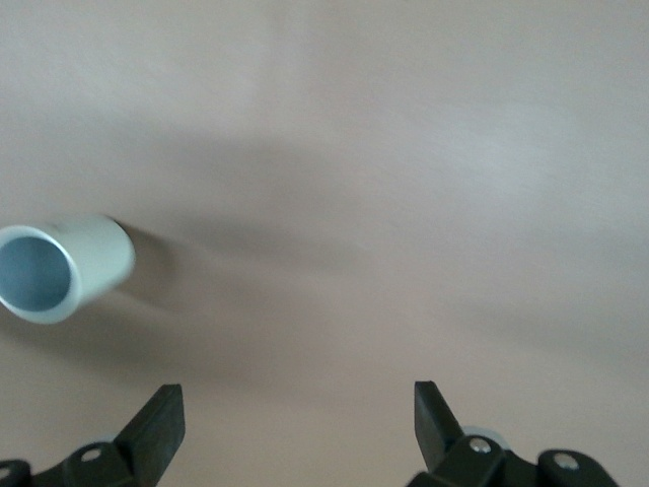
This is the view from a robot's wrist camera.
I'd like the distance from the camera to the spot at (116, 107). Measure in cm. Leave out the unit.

38.8

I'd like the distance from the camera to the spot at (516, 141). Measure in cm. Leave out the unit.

36.9

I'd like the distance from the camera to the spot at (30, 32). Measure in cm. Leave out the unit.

37.9

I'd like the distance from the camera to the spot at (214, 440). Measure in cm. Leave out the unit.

47.8

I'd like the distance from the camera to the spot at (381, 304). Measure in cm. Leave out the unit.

41.9

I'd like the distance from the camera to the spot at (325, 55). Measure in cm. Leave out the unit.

36.5

